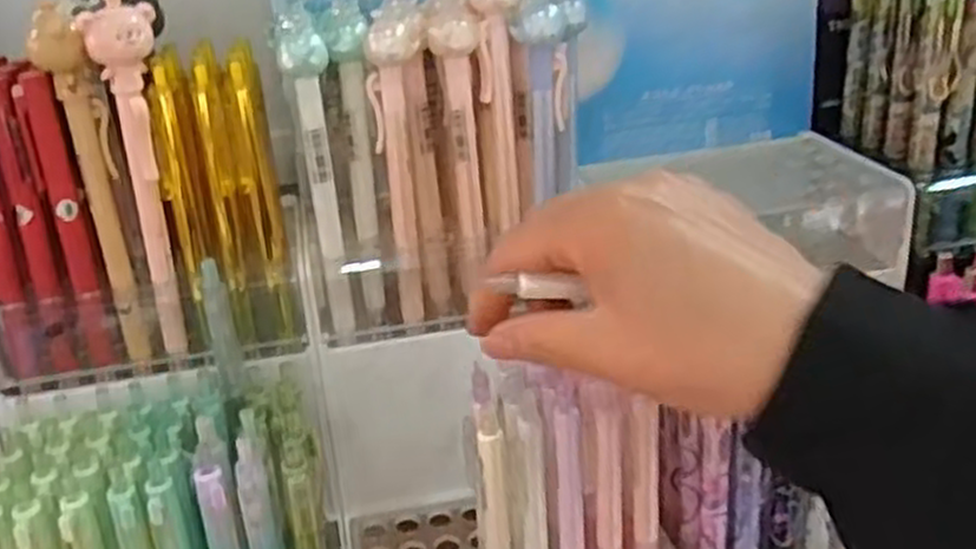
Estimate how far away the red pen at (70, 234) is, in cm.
37.7
